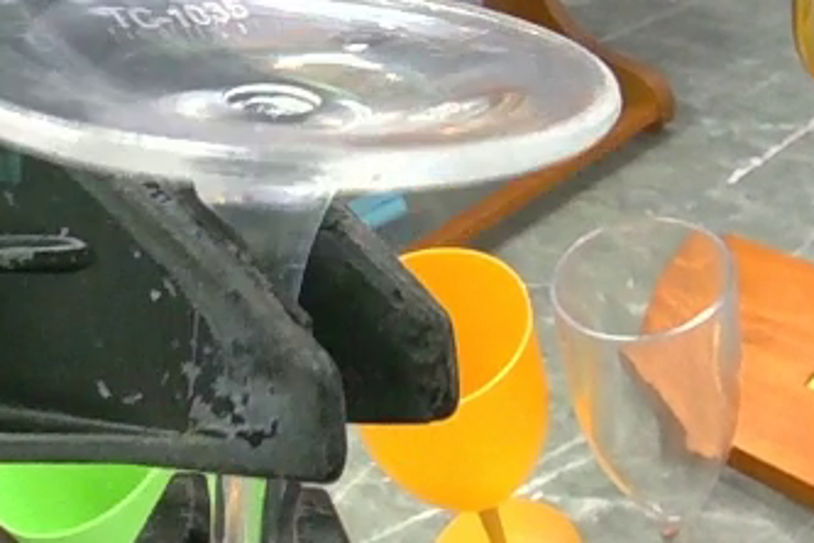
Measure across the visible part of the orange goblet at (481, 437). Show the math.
Actual size ≈ 6.5 cm
Edge pixels: (376, 460), (545, 424)
Size in the image = √((545 - 376)² + (460 - 424)²) = 173 px
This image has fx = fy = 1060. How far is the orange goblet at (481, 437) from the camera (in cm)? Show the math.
Distance = focal length × actual size / size in the image = 1060 × 6.5 / 173 = 39.8 cm
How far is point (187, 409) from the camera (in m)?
0.115
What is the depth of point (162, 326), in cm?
11.4
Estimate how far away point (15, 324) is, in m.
0.128
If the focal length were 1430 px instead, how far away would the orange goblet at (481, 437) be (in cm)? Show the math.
Distance = focal length × actual size / size in the image = 1430 × 6.5 / 173 = 53.7 cm
